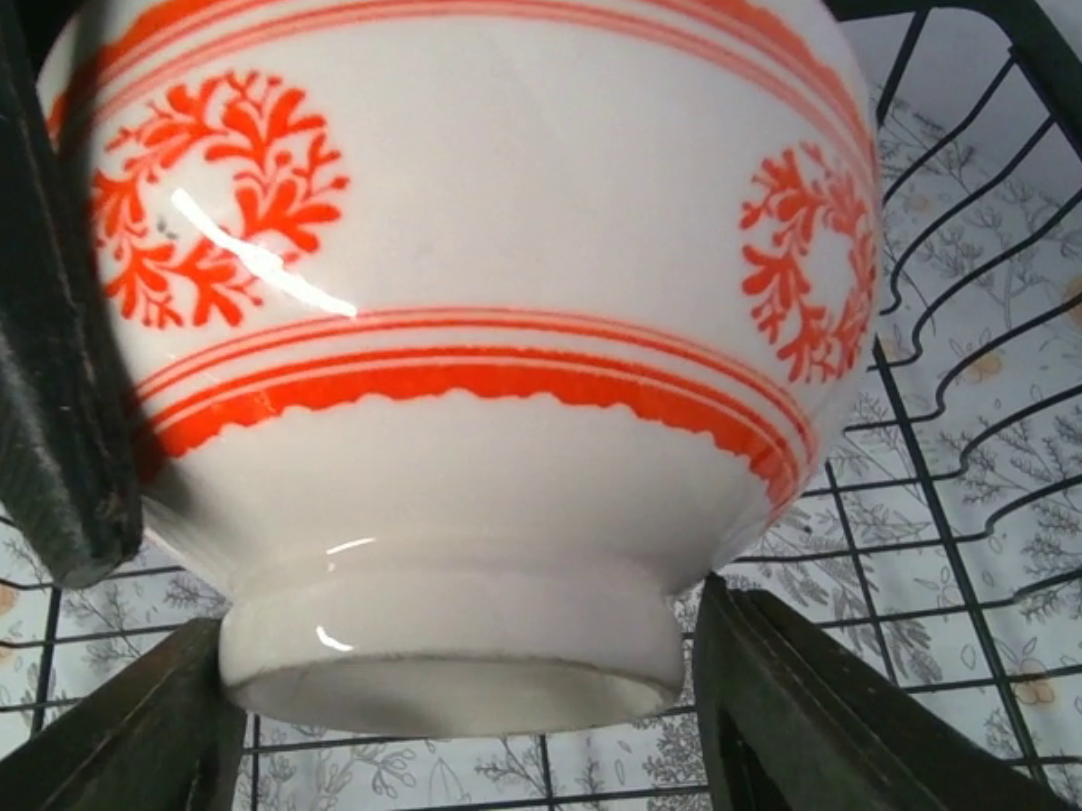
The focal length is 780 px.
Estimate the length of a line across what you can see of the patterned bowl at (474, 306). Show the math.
Real size ~ 8.2 cm
Edges: (109, 341), (869, 341)
Apparent size = 869 - 109 = 760 px
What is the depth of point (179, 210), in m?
0.067
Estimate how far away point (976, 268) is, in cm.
37.7
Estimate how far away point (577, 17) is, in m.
0.069
